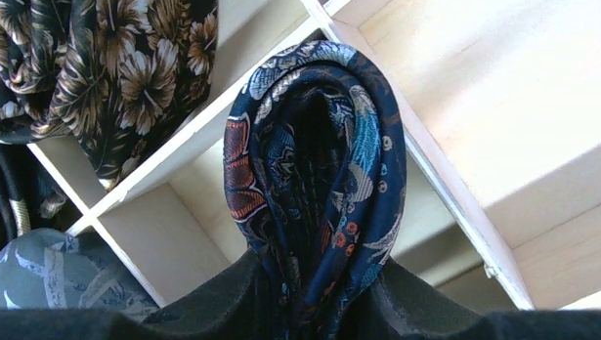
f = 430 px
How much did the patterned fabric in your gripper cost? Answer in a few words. Can't tell from the photo.
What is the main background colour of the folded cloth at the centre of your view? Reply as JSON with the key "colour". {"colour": "navy blue"}
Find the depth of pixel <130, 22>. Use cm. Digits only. 13
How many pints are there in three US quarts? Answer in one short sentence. There are six US pints in three US quarts.
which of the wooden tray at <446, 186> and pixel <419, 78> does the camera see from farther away pixel <419, 78>
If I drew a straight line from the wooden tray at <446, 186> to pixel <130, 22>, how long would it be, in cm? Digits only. 10
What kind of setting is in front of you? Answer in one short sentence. It's a pale, box-like organiser divided into compartments, some of them holding fabric.
